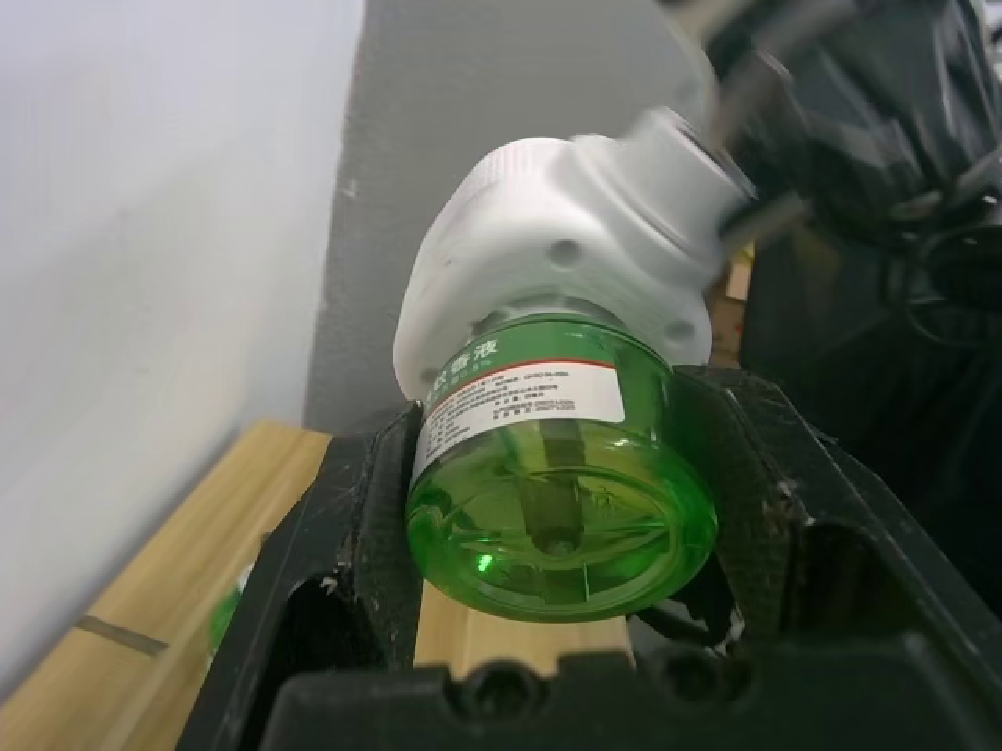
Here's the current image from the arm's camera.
width of the green liquid bottle at x=558, y=509 (m) = 0.04
the green liquid bottle at x=558, y=509 observed depth (m) = 0.08
